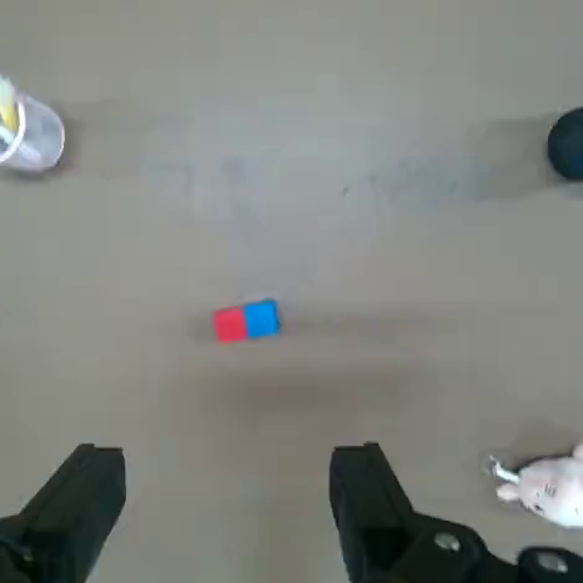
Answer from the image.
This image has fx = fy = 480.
Could a parallel gripper set to 1 cm close around the blue magnetic block at (262, 320)?
No

